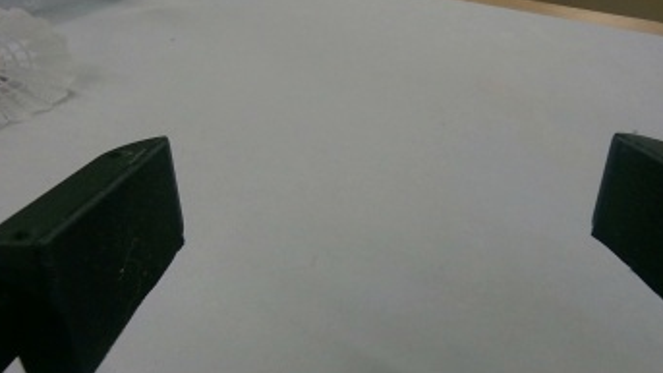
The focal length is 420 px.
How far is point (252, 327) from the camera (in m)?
0.151
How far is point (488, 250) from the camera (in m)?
0.178
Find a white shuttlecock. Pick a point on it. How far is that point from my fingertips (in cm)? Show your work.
Where the fingertips would meet: at (390, 182), depth ≈ 11.2 cm
White shuttlecock: at (8, 57), depth ≈ 25.6 cm
Forward = object depth - fingertip depth = 25.6 - 11.2 = 14.4 cm
Right of the fingertips ≈ -22.3 cm
Down from the fingertips ≈ -6.9 cm
Distance = √(forward² + right² + down²) = √(14.4² + (-22.3)² + (-6.9)²) = 27.4 cm
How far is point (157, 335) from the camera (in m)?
0.148
